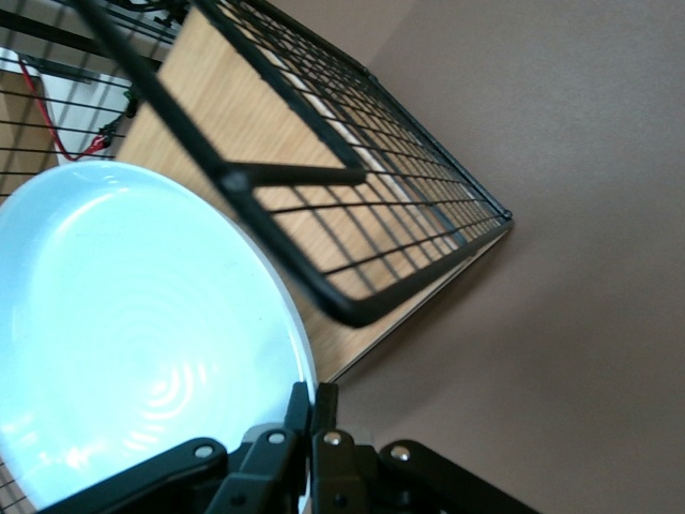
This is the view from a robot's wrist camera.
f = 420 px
Input: Which is nearest the camera out of the plate near 130,321 and the spot at 430,108?
Output: the plate near 130,321
Input: In this picture, how far from the camera is the spot at 650,399?
Output: 26 centimeters
